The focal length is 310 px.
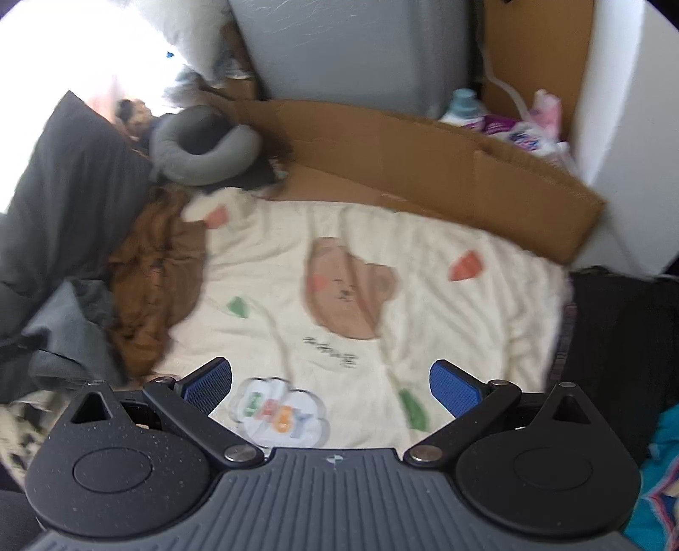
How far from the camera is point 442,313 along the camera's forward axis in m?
0.541

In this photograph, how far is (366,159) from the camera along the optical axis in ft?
2.224

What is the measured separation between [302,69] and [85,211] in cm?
63.5

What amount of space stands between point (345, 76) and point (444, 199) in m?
0.329

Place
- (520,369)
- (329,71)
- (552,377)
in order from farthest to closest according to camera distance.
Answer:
1. (329,71)
2. (520,369)
3. (552,377)

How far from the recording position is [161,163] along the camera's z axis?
68.7 centimetres

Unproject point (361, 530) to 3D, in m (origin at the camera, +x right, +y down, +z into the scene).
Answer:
(0.004, 0.037, 0.039)

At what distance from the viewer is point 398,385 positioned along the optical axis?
0.499 meters

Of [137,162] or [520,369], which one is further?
[137,162]

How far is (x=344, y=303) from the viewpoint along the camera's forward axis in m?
0.591

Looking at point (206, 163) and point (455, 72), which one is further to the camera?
point (206, 163)

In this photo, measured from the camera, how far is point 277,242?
0.693 meters

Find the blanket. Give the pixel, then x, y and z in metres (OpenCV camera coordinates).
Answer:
(425,263), at (0.170, -0.051, 0.597)

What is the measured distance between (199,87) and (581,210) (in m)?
0.921

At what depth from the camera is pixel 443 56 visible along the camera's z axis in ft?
1.536

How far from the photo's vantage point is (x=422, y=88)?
504 millimetres

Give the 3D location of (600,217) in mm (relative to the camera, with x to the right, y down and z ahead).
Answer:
(441, -122, 385)

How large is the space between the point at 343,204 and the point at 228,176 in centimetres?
30.7
